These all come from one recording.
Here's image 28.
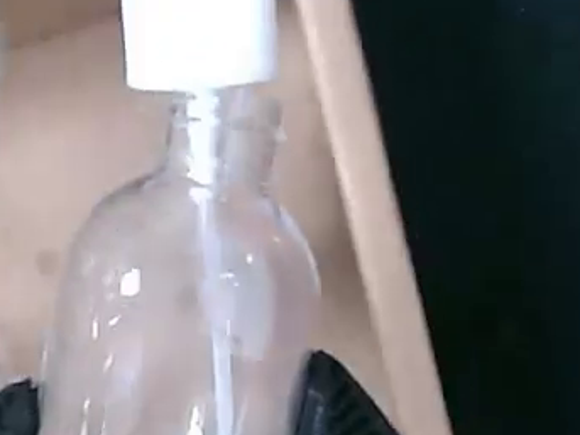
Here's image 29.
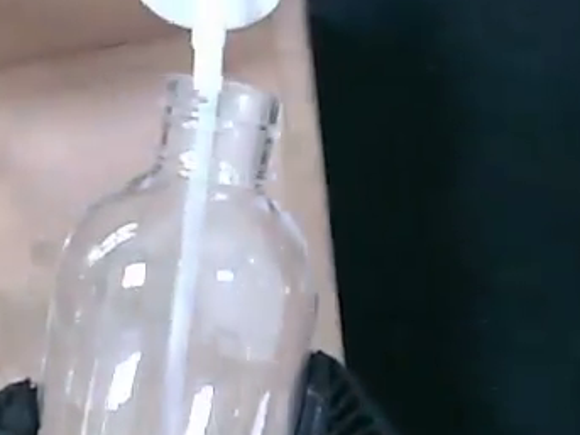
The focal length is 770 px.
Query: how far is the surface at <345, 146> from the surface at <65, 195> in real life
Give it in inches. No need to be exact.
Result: Just about 3 inches.
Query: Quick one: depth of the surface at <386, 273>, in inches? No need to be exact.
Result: Somewhere near 7 inches.
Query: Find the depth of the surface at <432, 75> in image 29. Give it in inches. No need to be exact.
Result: I'd say 7 inches.
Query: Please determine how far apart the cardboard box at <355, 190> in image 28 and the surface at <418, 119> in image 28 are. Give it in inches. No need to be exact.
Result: The distance is about 2 inches.
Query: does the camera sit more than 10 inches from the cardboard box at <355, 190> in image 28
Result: No
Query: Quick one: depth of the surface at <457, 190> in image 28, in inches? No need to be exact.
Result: 6 inches from the camera.
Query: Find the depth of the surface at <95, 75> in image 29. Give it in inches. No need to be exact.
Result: Depth: 8 inches.
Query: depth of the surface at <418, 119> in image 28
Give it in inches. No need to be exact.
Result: It's about 6 inches away.
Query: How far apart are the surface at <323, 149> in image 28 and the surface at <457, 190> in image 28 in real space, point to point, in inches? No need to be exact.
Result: Approximately 1 inch.
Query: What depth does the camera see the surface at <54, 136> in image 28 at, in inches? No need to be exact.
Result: Depth: 7 inches.
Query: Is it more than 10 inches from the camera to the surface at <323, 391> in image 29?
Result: No
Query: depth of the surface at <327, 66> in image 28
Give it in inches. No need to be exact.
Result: Around 4 inches.
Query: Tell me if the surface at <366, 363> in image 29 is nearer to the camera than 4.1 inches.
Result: No
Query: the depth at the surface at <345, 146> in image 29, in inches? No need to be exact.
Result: It's roughly 7 inches from the lens.
